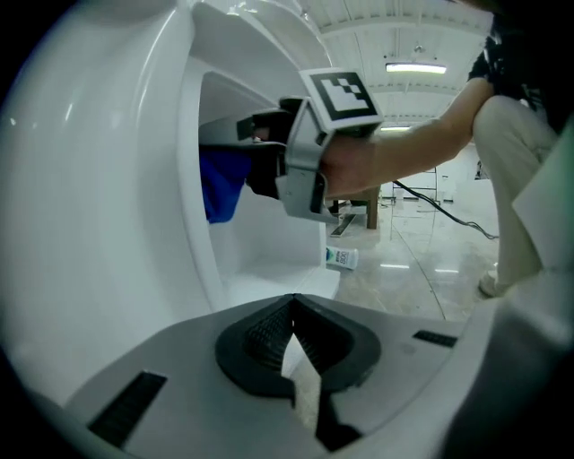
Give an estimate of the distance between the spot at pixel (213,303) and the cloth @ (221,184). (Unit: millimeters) 128
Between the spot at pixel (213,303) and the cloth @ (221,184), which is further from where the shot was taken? cloth @ (221,184)
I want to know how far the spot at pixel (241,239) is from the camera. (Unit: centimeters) 32.3
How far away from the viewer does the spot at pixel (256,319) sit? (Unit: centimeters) 5.3
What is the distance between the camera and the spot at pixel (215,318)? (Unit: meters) 0.051
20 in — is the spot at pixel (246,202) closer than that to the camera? yes
